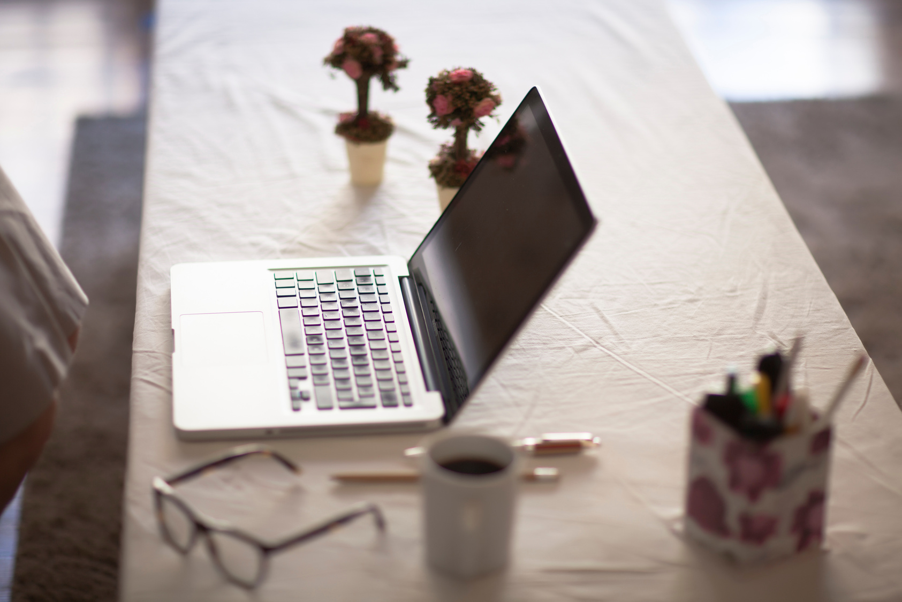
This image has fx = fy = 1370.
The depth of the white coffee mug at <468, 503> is 939 millimeters.
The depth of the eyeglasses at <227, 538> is 1002 millimeters.
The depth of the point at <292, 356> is 1169 millimeters.
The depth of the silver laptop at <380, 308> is 1244 millimeters.
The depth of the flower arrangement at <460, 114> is 1376 millimeters.
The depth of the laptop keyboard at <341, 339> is 1194 millimeters.
